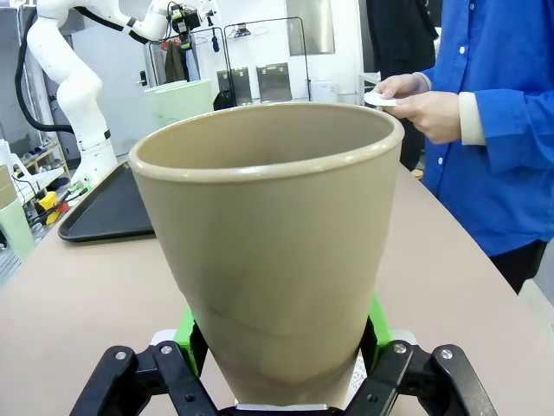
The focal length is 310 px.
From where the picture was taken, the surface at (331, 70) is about 3.927 m away.
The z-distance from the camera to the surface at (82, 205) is 0.466 m.
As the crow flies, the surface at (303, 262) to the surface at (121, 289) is 0.284 m.
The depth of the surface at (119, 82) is 3.647 m.
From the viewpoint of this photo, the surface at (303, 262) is 0.068 m away.
